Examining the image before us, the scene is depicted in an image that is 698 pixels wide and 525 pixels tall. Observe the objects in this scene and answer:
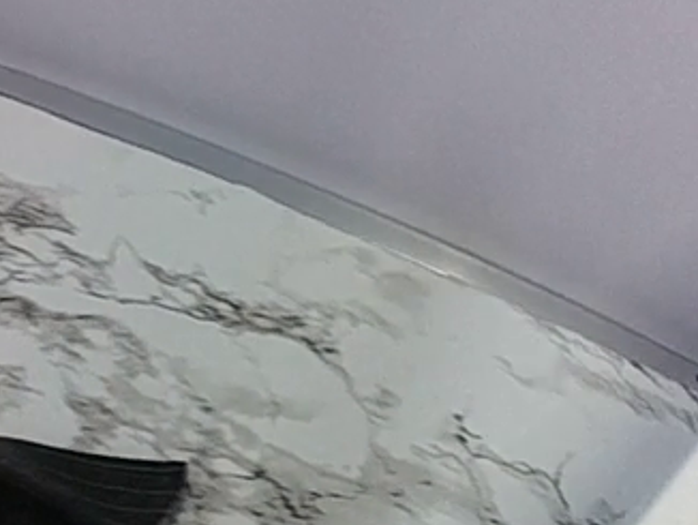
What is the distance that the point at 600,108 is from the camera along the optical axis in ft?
0.979

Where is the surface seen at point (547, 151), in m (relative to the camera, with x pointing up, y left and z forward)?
(0.051, -0.090, 0.327)

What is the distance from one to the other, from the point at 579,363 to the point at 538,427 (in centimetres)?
4.4

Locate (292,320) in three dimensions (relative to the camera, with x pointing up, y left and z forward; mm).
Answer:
(-27, 26, 338)

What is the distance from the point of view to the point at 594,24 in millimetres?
273

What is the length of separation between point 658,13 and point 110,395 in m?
0.271

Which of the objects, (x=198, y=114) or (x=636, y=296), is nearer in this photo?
(x=636, y=296)

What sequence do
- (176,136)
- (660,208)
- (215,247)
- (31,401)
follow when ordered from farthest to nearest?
1. (176,136)
2. (215,247)
3. (660,208)
4. (31,401)

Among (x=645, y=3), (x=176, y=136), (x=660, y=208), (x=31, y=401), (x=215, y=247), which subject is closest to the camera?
(x=645, y=3)

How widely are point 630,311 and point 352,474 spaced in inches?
7.03

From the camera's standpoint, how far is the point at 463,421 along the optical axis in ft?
1.052

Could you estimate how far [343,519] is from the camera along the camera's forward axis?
11.21 inches

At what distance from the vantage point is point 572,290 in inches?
15.01

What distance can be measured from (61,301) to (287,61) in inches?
6.17

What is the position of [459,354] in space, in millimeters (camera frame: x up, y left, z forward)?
(-43, -52, 341)

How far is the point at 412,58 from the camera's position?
1.054 ft

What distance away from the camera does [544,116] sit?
314 mm

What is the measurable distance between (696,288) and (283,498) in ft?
0.738

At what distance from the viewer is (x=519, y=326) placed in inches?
14.06

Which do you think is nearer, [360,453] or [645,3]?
[645,3]

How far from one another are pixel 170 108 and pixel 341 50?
0.121 m

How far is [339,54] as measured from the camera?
0.334 metres

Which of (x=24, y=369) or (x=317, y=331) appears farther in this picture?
(x=317, y=331)
